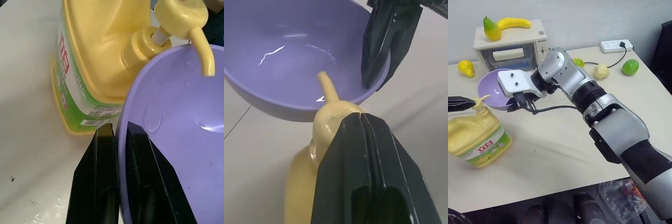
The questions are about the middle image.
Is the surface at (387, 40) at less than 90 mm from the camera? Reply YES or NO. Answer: NO
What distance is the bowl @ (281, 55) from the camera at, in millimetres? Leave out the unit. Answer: 200
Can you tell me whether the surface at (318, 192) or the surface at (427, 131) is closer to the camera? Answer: surface at (318, 192)
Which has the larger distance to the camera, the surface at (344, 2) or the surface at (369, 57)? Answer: surface at (344, 2)
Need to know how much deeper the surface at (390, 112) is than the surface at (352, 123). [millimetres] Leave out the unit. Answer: 293
